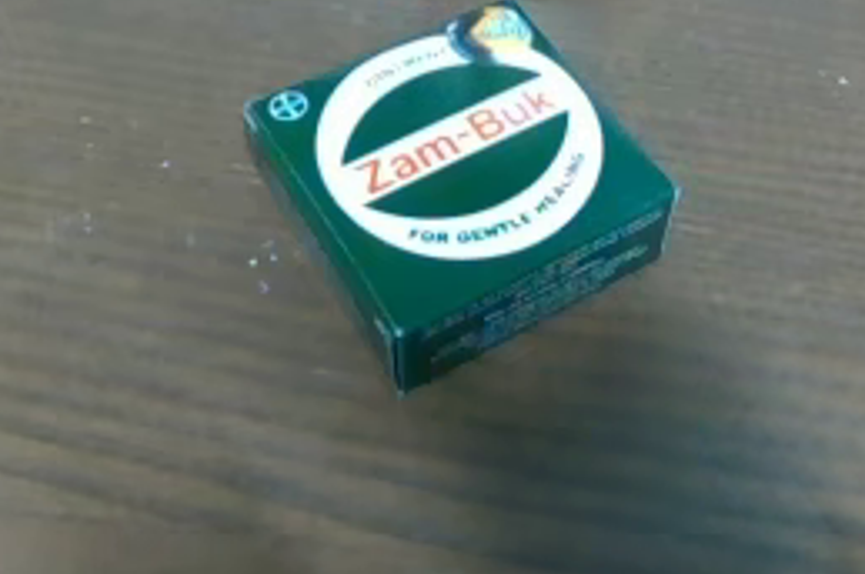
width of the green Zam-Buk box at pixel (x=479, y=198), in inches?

Approximately 2.5 in.

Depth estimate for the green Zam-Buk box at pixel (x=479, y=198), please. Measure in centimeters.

Approximately 20.9 cm.

